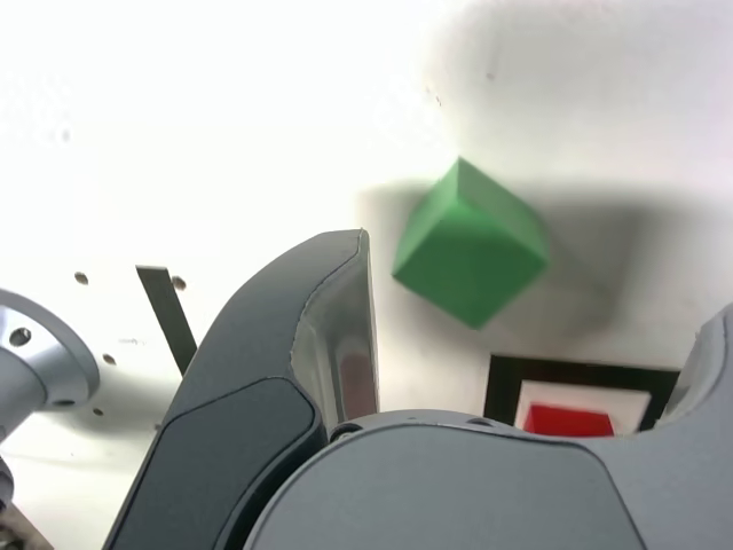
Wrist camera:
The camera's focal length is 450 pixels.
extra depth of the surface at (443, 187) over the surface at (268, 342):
3 in
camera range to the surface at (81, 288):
10 in
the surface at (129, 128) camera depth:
8 in
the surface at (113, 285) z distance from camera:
10 in
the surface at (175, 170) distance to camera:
8 in
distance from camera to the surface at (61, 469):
16 in
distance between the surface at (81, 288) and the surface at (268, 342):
9 in
